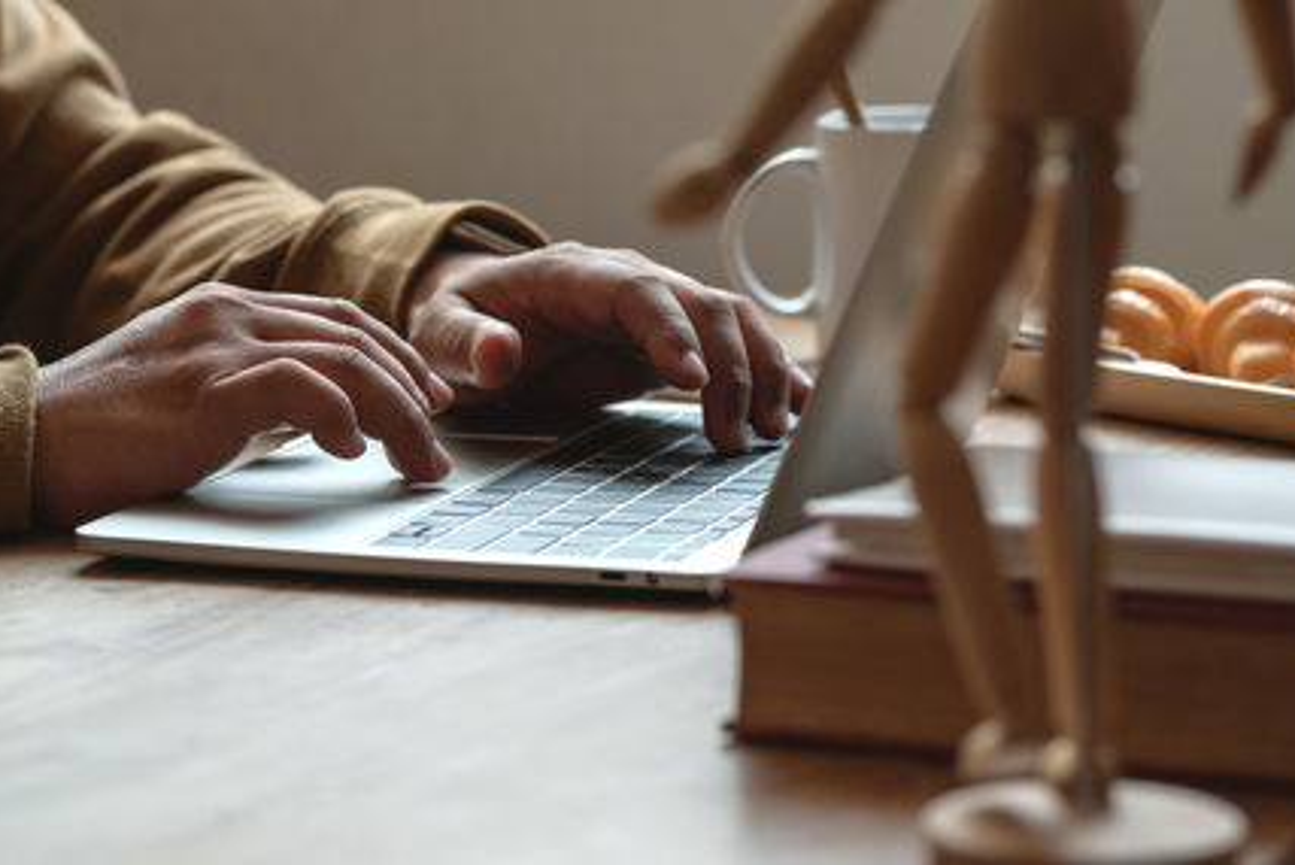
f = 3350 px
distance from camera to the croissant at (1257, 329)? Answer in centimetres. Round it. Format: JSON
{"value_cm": 140}
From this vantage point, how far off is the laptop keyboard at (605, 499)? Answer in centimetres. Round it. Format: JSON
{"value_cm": 117}
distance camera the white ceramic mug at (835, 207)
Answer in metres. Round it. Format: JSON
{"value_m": 1.45}
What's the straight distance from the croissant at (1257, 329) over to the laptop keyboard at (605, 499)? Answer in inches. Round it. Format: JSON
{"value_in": 14}
